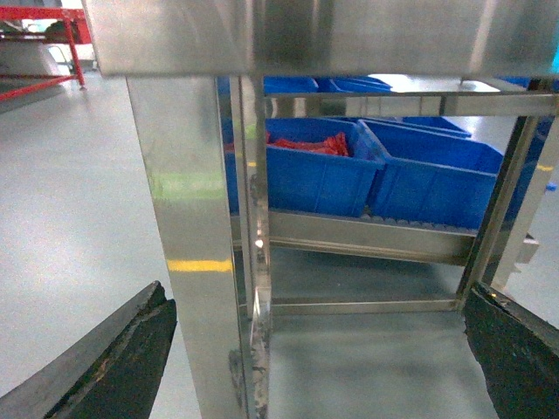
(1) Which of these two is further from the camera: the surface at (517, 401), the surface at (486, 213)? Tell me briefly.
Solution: That's the surface at (486, 213).
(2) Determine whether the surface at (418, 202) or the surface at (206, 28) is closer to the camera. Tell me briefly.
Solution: the surface at (206, 28)
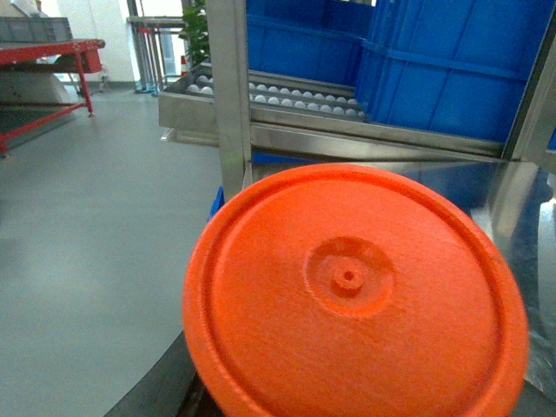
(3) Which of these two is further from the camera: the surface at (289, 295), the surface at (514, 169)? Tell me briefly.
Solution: That's the surface at (514, 169).
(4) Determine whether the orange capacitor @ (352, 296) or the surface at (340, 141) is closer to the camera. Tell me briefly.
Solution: the orange capacitor @ (352, 296)
